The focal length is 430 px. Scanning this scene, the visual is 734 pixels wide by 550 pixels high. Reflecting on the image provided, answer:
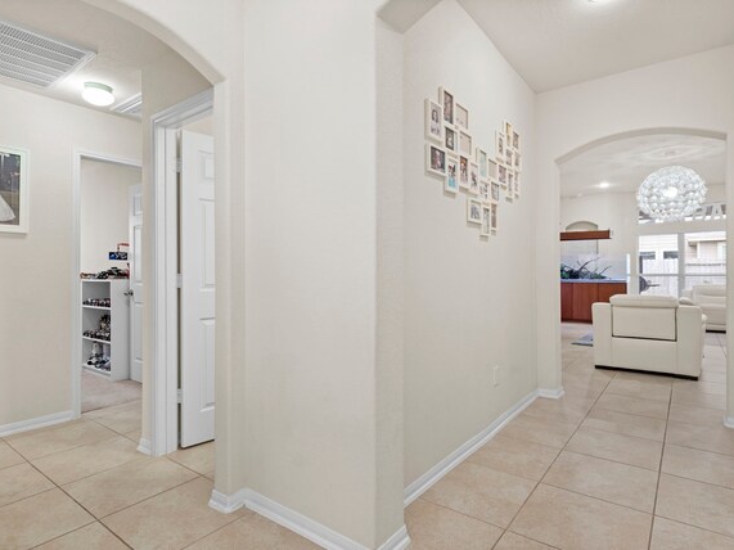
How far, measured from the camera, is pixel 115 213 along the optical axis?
19.5ft

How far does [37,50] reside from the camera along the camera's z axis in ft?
8.94

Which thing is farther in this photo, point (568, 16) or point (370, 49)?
point (568, 16)

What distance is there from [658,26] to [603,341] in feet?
10.3

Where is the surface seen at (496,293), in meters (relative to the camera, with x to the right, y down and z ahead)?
(0.92, 0.13, 3.01)

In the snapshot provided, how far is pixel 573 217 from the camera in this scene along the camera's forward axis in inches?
392

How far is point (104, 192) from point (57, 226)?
8.93 feet

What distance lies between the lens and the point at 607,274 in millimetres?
9632

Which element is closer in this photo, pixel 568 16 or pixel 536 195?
pixel 568 16

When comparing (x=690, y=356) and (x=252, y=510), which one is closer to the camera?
(x=252, y=510)

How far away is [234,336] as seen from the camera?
206 centimetres

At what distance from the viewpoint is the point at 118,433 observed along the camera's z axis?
124 inches

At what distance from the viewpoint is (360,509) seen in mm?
1658

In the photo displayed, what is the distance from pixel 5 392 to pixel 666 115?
5.35 metres

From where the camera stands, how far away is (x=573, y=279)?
30.2 ft

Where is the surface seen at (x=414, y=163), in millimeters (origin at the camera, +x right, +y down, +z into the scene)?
(238, -551, 2129)

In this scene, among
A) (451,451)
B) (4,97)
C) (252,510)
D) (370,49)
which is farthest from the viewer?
(4,97)

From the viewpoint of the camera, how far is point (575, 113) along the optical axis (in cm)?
362

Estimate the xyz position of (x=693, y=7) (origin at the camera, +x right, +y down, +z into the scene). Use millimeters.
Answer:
(1989, -1631, 2551)

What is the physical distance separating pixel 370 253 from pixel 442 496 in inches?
51.7

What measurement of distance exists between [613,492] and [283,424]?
166 cm

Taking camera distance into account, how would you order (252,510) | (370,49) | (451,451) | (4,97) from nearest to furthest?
(370,49), (252,510), (451,451), (4,97)

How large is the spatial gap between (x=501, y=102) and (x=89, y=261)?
5.61 meters
